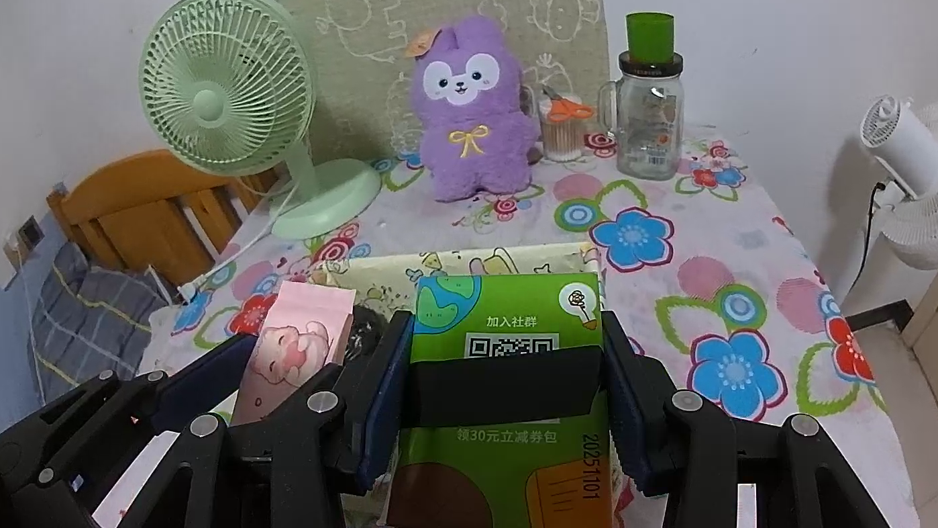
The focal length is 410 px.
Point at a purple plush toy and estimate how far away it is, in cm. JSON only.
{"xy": [478, 140], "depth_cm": 45.6}
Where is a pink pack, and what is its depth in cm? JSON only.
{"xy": [306, 324], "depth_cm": 13.9}
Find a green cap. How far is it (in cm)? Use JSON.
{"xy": [649, 30], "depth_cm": 37.2}
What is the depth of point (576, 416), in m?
0.09
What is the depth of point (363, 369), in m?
0.09
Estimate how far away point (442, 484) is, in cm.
8.2
